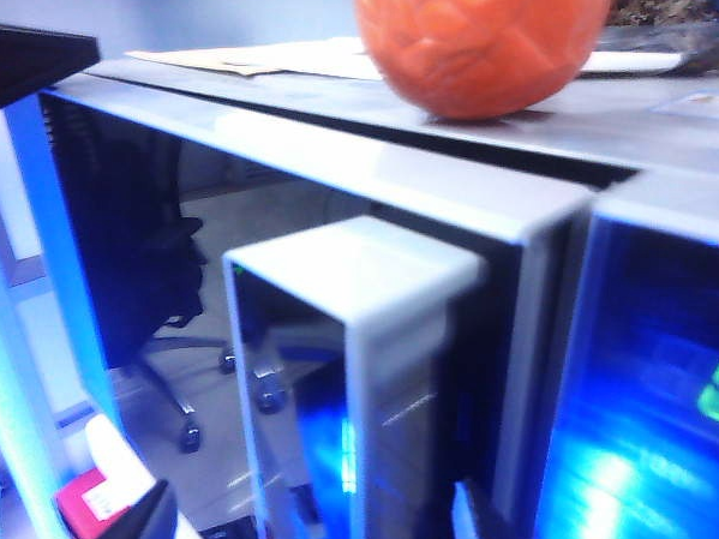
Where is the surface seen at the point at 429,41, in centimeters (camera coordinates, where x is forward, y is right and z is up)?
(14.4, 1.8, 6.0)

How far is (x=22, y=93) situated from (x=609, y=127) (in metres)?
0.24

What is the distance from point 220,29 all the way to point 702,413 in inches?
24.87

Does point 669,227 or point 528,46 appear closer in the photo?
point 669,227

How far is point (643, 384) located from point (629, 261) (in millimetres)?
26

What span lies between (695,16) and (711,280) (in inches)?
19.65

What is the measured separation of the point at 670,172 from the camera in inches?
4.84

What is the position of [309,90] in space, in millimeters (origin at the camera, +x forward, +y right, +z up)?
(235, -22, 76)

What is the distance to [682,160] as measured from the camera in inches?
5.16

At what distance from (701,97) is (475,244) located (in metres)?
0.15

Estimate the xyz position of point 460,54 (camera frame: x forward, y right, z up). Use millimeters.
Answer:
(144, 26, 56)

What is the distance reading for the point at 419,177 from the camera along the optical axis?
0.12 meters

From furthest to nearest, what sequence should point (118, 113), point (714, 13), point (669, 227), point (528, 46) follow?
point (714, 13) > point (118, 113) > point (528, 46) > point (669, 227)

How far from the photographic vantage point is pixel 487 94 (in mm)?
152

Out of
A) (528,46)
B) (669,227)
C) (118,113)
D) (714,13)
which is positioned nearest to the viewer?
(669,227)

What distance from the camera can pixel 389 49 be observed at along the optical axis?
0.497 feet

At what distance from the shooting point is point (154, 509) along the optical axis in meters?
0.09

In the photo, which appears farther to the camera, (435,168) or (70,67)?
(70,67)

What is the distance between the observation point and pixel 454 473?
12.2cm

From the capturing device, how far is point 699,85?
0.752 feet

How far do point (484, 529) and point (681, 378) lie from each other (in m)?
0.05

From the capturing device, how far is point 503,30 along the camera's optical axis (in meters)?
0.14
